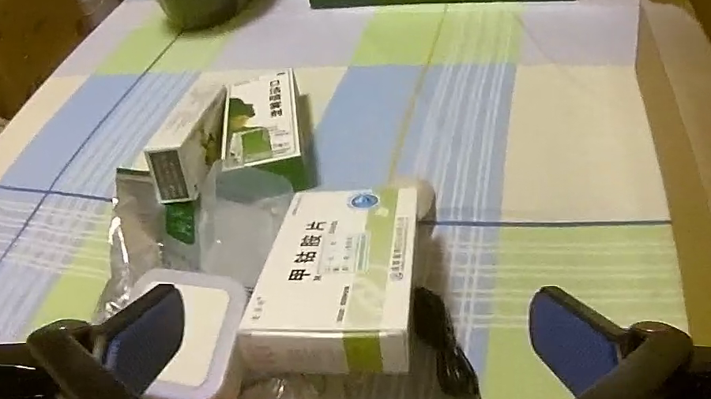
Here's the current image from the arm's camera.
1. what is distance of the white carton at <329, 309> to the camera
I'd estimate 24.5 cm.
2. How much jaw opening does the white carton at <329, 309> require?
That'd be about 7.0 cm.
